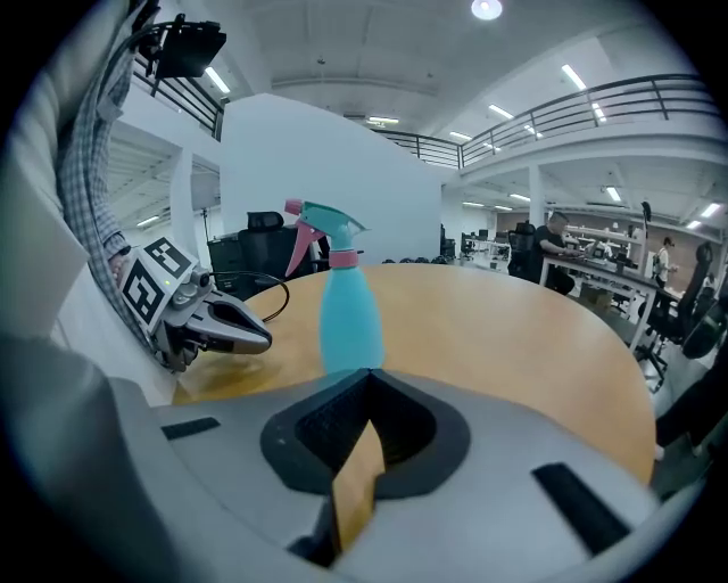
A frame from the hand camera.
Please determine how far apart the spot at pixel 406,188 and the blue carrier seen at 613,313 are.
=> Not visible
Figure out whether the spot at pixel 447,400 or the spot at pixel 414,298 is nearer the camera.
=> The spot at pixel 447,400
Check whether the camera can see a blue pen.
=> No
